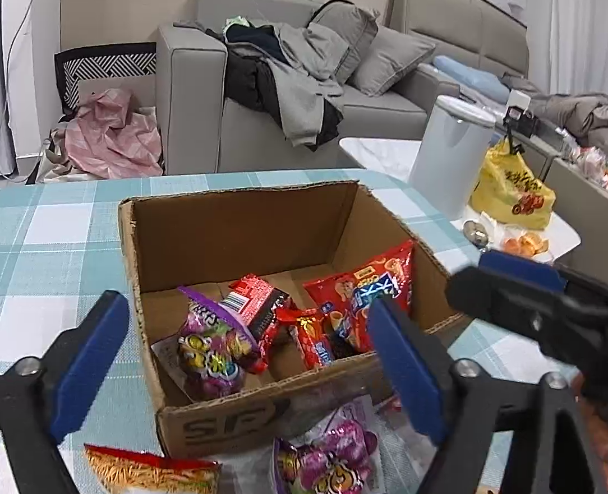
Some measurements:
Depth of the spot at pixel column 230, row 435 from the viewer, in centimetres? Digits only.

18.7

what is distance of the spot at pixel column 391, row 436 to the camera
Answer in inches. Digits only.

10.3

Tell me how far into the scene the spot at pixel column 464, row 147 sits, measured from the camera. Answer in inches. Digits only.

26.9

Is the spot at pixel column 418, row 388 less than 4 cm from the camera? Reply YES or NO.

NO

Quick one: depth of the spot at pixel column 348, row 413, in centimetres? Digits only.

21.6

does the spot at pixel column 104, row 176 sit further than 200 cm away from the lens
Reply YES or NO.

NO

